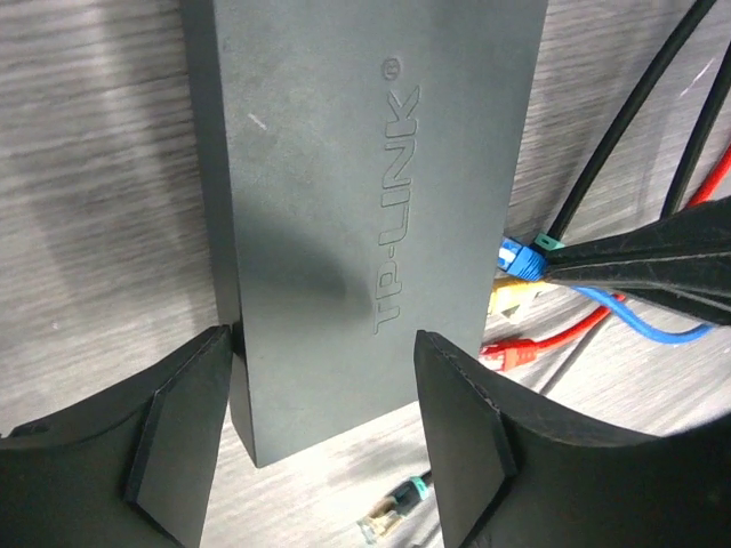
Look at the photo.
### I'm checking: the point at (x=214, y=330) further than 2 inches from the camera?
yes

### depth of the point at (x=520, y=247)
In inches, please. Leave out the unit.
8.0

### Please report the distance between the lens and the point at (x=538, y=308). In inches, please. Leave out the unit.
10.4

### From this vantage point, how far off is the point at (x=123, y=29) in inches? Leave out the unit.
4.6

